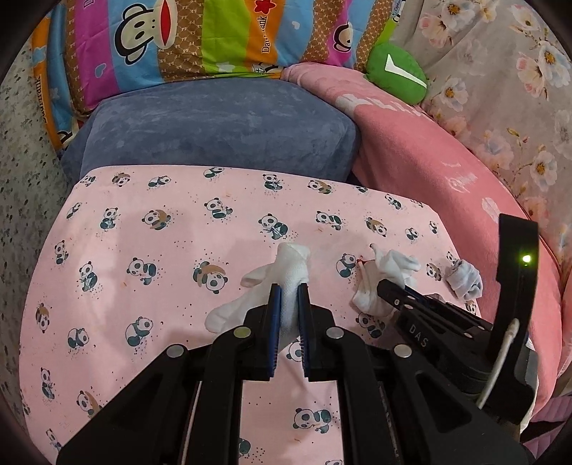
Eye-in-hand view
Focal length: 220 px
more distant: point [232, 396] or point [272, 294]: point [272, 294]
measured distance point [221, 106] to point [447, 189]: 55.6 centimetres
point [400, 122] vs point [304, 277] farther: point [400, 122]
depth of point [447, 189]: 39.5 centimetres
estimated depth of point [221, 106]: 44.4 centimetres
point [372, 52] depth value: 74.0 centimetres
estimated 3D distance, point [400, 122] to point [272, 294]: 64.8 centimetres
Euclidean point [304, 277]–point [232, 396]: 8.8 centimetres
